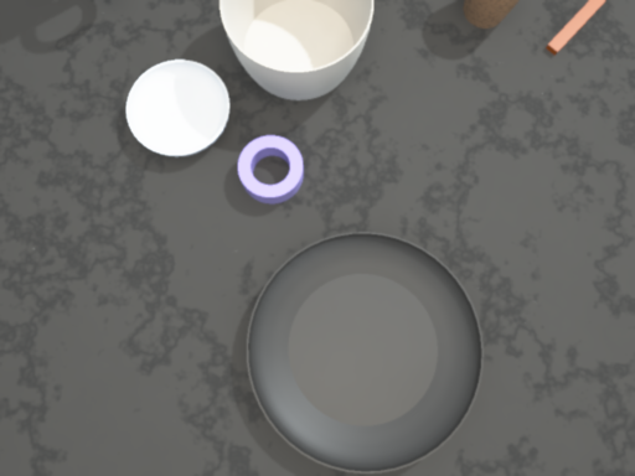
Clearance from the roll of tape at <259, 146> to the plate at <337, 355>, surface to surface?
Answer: about 4.6 centimeters
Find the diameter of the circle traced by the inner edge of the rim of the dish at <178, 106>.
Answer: about 8.1 centimeters
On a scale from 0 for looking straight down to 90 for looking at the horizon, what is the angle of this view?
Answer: about 12°
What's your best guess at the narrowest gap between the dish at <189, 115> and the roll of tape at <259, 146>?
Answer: about 2.5 centimeters
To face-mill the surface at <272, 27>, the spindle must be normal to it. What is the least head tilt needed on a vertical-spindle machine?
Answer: about 0°
